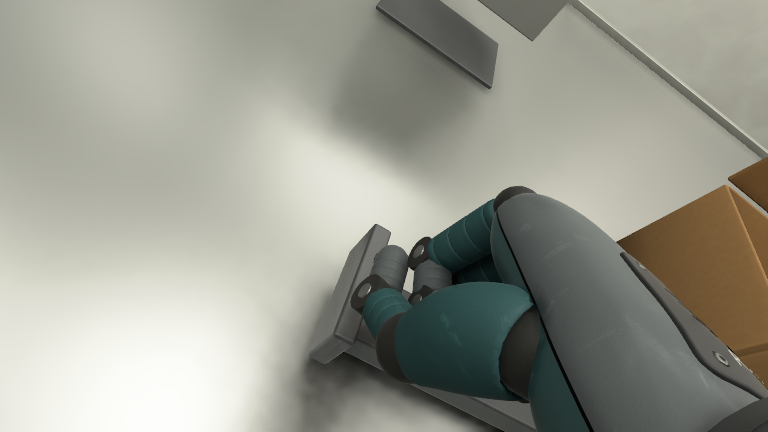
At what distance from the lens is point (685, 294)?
13.79 inches

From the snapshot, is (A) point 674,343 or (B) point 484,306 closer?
(A) point 674,343

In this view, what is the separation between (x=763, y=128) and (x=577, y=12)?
3.853m

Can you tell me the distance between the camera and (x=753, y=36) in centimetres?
311.8

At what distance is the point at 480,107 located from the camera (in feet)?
1.640

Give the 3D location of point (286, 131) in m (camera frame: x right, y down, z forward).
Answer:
(-0.078, -0.067, 0.320)

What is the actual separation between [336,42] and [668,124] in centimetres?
82.2

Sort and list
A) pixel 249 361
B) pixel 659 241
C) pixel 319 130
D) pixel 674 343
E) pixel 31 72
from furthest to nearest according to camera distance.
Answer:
1. pixel 659 241
2. pixel 319 130
3. pixel 31 72
4. pixel 249 361
5. pixel 674 343

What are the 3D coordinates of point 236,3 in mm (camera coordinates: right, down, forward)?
(-138, -199, 375)

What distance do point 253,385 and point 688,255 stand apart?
0.390 meters

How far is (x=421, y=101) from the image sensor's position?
1.446 ft

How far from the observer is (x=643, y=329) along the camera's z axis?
7.6 centimetres

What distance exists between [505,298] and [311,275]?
0.184 metres

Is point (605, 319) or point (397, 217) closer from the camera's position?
point (605, 319)

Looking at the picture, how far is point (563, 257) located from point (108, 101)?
0.286 metres

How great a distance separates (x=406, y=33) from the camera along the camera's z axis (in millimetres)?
509

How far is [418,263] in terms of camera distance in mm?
164

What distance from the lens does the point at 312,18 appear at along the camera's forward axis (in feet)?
1.388

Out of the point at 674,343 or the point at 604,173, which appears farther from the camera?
the point at 604,173

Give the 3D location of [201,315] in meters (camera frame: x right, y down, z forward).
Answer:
(-0.099, 0.054, 0.218)

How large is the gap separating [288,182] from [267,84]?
10.1 centimetres

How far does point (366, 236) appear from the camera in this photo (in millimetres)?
239

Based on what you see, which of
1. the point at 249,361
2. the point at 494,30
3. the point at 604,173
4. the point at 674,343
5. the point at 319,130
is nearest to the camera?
the point at 674,343
